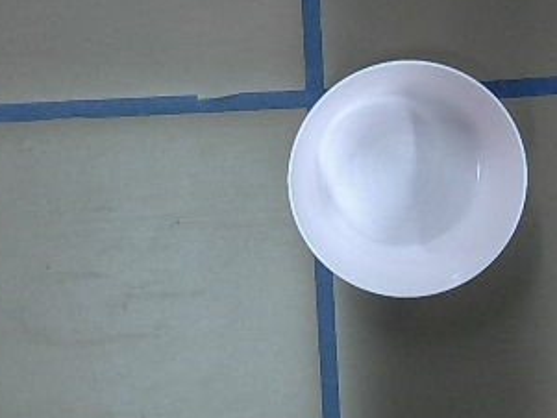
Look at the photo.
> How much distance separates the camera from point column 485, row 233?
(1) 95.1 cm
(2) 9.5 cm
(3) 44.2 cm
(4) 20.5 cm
(3)
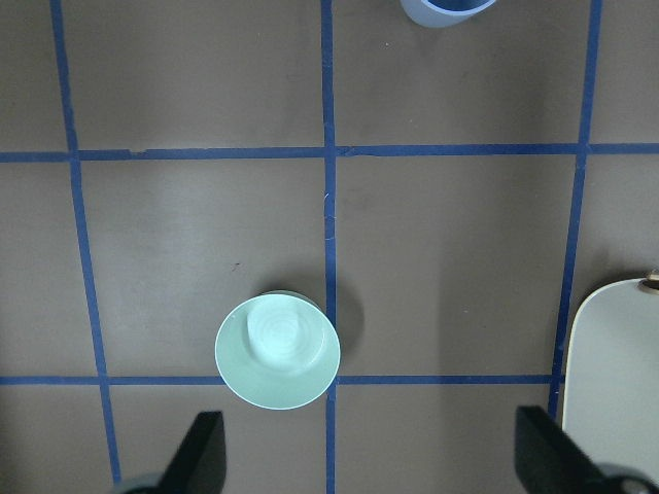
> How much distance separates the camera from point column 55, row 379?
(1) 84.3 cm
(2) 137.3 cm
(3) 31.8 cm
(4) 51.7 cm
(4)
